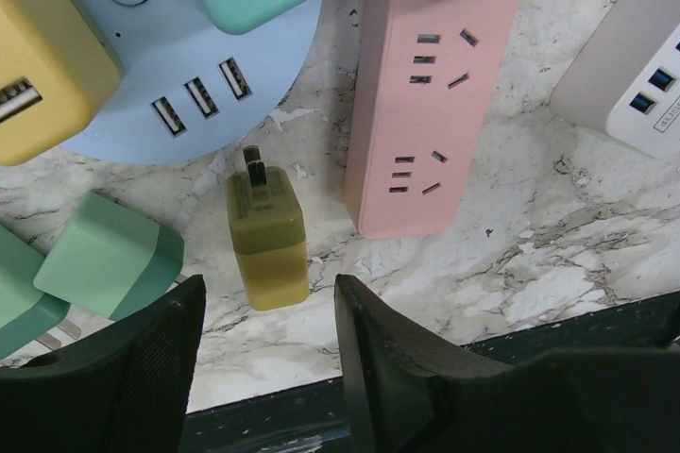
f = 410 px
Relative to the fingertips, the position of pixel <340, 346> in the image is lower.
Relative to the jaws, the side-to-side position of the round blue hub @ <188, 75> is 23 mm to the left.
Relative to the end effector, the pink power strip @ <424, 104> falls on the right.
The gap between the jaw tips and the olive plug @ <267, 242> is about 15 mm.
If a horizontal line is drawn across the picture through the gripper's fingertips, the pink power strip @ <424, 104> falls above it.
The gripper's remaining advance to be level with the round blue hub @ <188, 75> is 33 mm.
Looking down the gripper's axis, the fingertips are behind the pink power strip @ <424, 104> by 44 mm.
